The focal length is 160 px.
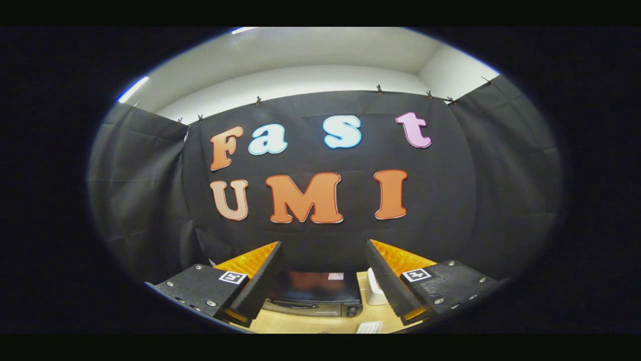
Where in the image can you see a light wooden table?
(300, 323)

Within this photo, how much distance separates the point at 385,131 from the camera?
2.609 feet

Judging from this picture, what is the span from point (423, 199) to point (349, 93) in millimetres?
818

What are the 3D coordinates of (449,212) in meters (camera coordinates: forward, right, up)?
(0.755, 0.744, -0.171)

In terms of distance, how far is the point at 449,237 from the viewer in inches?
29.48

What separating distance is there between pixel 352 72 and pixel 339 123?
110.3 cm

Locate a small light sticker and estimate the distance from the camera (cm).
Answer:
(335, 276), 56.7 cm

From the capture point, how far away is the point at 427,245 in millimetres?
766

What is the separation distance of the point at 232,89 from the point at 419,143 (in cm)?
190.5

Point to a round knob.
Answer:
(352,310)

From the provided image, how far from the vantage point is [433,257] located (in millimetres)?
759

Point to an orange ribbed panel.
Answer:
[403,260]

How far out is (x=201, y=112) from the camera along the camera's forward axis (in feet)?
4.297

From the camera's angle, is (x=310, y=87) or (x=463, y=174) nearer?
(x=463, y=174)

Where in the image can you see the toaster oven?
[315, 295]

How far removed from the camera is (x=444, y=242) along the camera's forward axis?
2.468 ft

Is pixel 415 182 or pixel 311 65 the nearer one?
pixel 415 182

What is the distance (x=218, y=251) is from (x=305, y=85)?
1.774 m

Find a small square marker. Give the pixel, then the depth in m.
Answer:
(233, 278), 0.070 m

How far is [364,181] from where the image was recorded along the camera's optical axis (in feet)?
2.624

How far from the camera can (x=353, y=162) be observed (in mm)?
806

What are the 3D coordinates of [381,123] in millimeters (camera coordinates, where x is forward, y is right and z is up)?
(798, 314, 403)
